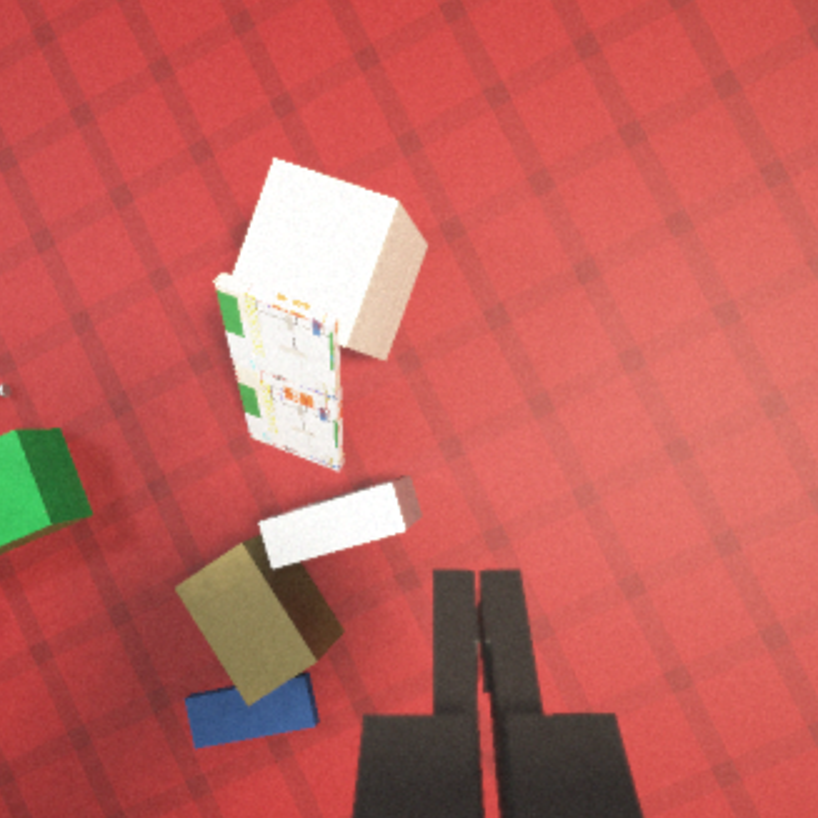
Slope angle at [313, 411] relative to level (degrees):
56
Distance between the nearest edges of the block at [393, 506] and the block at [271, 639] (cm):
0.5
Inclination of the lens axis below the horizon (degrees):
80
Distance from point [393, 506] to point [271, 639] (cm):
8.2
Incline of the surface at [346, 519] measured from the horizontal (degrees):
0
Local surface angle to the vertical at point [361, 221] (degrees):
90
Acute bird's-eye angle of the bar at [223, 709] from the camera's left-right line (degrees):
13
